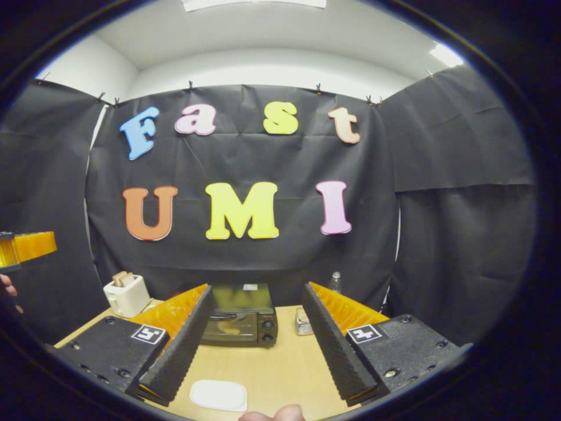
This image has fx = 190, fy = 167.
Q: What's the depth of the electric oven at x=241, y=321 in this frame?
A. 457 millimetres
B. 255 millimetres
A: A.
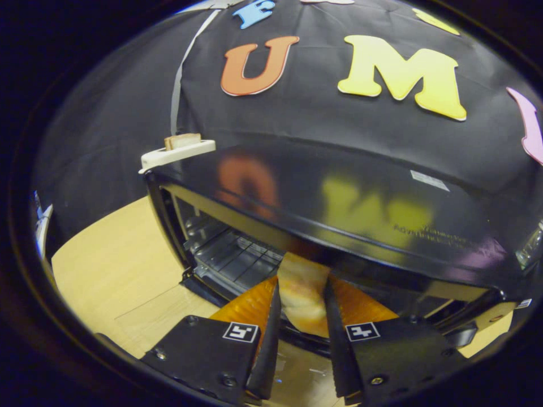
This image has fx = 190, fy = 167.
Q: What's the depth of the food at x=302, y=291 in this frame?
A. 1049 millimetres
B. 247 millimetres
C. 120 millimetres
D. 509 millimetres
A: C.
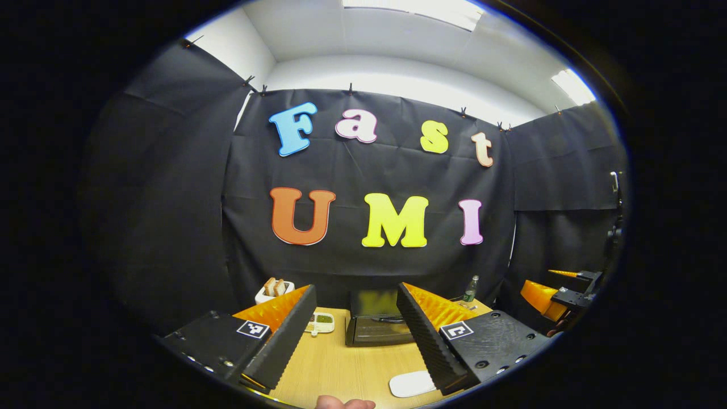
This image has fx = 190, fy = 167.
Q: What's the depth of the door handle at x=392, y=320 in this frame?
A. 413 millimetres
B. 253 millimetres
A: A.
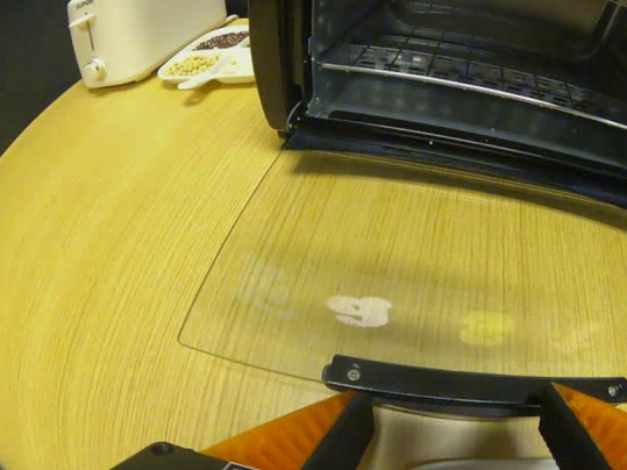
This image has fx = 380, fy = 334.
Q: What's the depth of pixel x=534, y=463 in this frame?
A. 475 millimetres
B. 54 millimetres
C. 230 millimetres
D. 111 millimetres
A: D.
